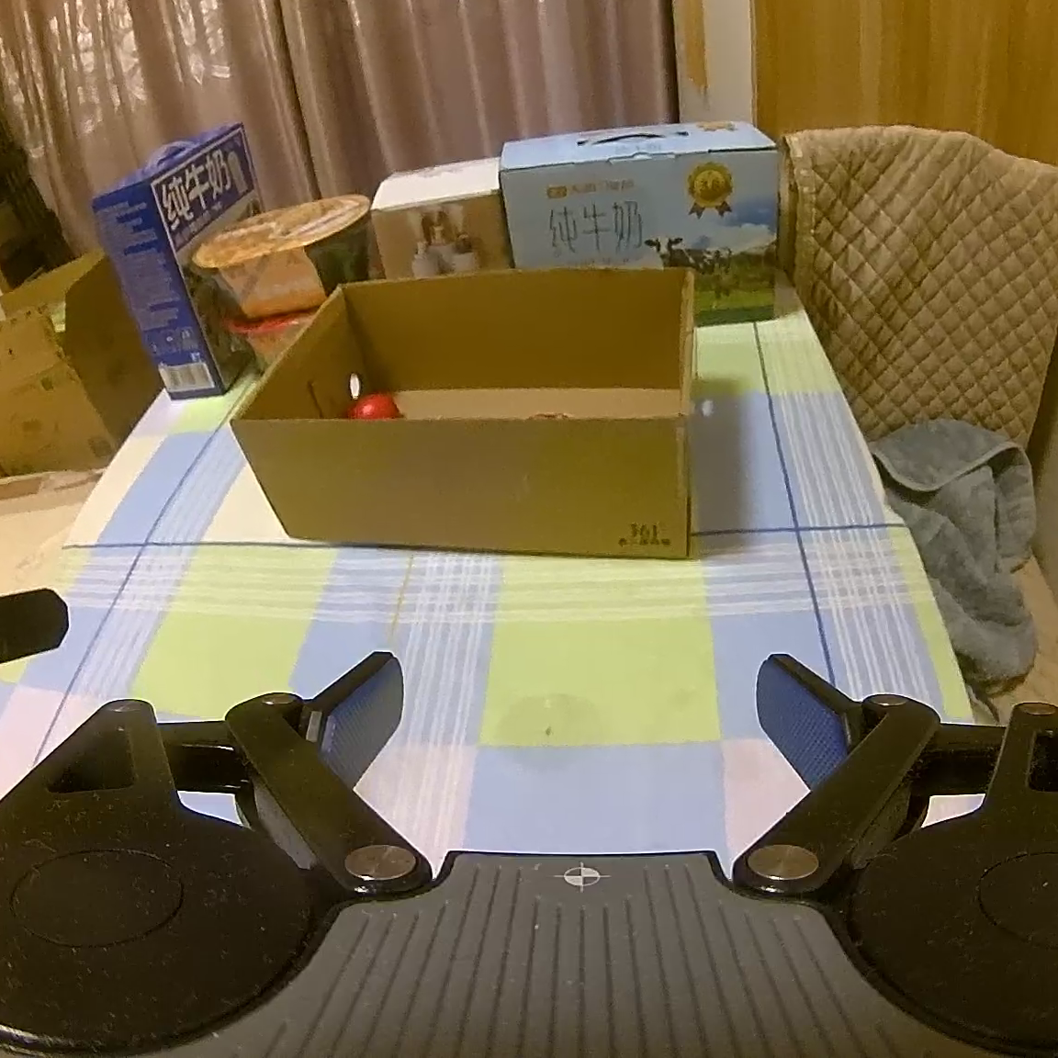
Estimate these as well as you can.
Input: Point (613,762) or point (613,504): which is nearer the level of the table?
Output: point (613,762)
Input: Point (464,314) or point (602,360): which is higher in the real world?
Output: point (464,314)
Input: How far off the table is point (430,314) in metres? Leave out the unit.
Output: 0.093
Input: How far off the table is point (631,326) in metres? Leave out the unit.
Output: 0.075
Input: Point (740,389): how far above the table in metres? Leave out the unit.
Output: 0.000
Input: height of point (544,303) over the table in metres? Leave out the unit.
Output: 0.100
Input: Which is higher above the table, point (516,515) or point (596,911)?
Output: point (596,911)
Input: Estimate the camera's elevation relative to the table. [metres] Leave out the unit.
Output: 0.382
